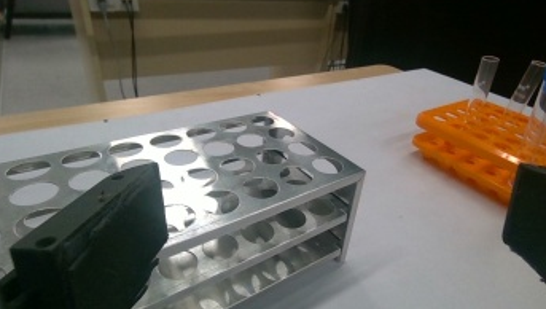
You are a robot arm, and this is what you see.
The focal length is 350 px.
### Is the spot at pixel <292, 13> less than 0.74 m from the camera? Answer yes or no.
no

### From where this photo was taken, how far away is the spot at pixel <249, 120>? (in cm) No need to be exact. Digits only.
25

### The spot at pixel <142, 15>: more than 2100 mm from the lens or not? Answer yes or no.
no

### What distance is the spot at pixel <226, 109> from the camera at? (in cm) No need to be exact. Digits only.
45

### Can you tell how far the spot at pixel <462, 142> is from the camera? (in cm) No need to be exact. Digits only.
32

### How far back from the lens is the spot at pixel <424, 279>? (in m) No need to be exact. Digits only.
0.23

